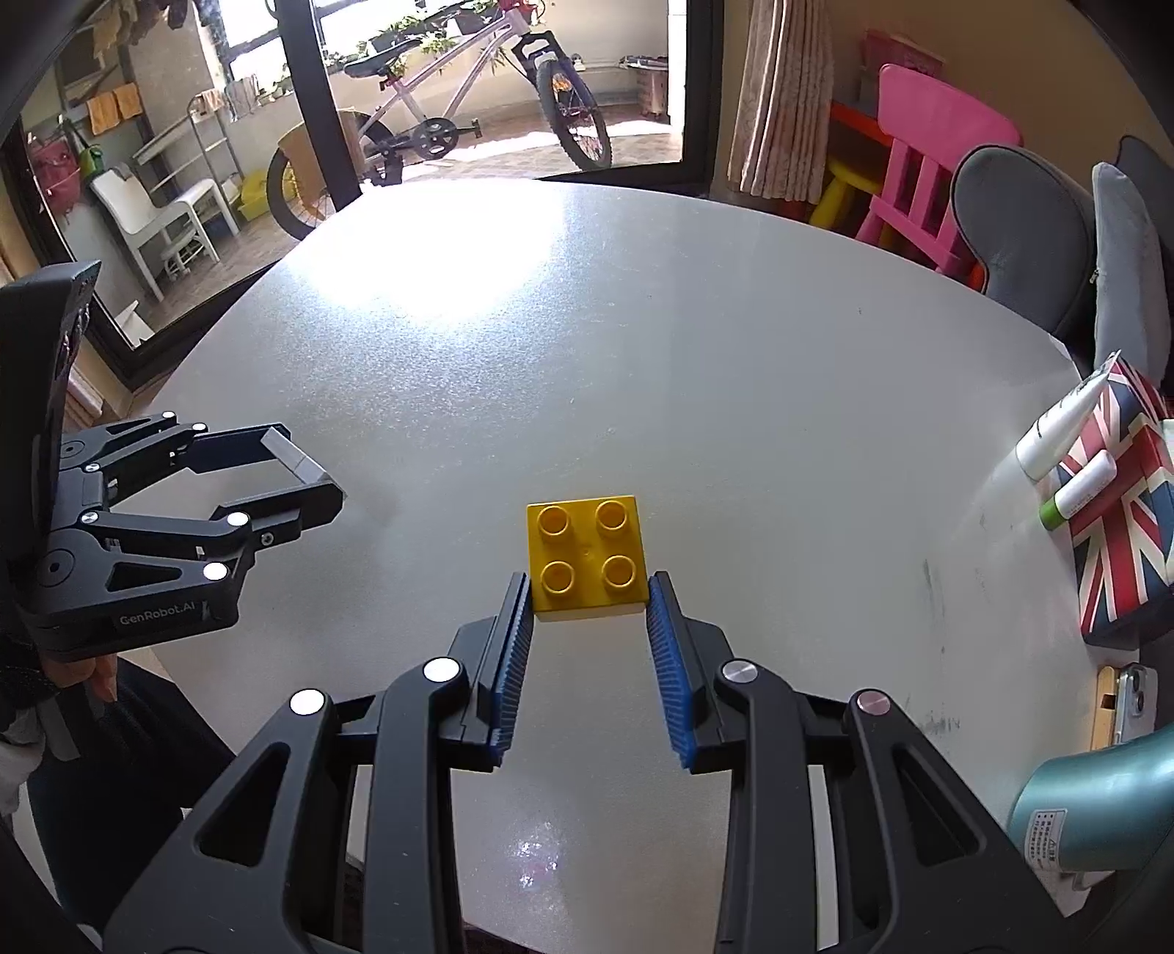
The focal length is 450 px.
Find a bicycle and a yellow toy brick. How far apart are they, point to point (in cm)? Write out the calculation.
Bicycle: at (572, 114), depth ≈ 118.7 cm
Yellow toy brick: at (585, 544), depth ≈ 12.2 cm
Offset across the image ≈ 126.3 cm
Depth offset = 118.7 - 12.2 = 106.5 cm
Distance = √(offset across the image² + depth offset²) = √(126.3² + 106.5²) = 165.2 cm
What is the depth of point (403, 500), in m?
0.21
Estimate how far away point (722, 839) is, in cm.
12.4
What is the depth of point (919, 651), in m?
0.15
